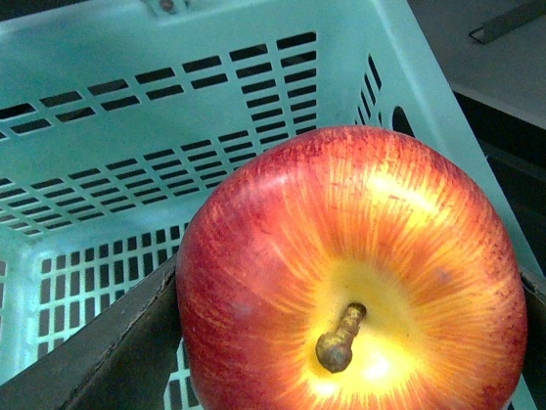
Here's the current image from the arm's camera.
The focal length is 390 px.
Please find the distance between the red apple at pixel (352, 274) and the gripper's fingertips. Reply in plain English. approx 3.0 centimetres
